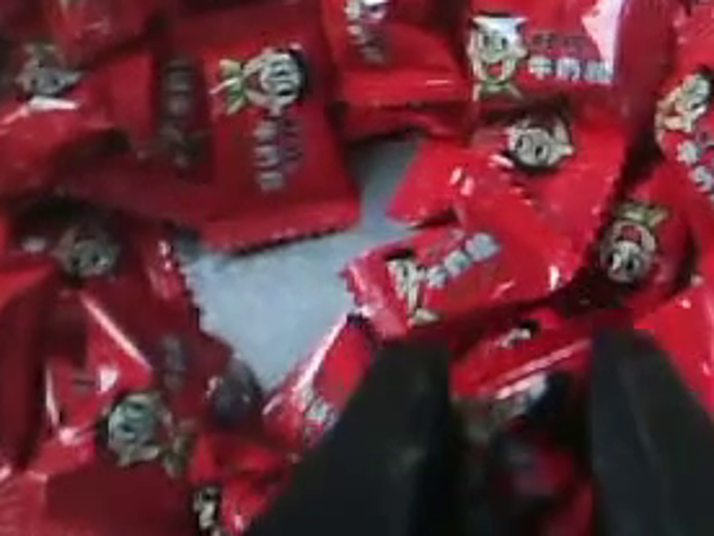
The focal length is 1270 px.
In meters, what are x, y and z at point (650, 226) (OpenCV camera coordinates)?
(0.049, -0.006, 0.210)

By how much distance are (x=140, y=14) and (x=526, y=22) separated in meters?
0.068

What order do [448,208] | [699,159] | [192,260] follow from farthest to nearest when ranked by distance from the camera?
1. [192,260]
2. [448,208]
3. [699,159]

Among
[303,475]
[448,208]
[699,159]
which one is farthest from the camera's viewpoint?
[448,208]

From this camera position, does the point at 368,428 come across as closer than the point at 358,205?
Yes

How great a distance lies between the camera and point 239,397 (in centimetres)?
22.6

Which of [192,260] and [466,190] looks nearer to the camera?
[466,190]

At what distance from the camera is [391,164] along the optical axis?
24.0cm

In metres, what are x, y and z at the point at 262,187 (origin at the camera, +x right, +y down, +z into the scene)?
(-0.017, -0.015, 0.236)

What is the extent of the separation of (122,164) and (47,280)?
23 millimetres

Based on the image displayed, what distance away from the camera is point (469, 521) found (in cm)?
12.0

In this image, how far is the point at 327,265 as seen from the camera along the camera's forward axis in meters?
0.239

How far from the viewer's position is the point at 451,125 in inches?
8.94

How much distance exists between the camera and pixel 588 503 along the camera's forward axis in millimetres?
109

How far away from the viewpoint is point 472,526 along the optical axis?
0.120 m

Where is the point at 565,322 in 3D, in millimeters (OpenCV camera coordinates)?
(34, 9, 211)

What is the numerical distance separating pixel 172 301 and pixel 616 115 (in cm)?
8.8

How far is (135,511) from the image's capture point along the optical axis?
212 millimetres

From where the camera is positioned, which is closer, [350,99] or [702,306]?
[702,306]

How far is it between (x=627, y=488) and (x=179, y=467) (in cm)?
13.0

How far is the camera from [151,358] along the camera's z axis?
0.216 metres

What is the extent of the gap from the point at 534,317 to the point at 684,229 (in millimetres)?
29

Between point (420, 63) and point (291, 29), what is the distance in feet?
0.085
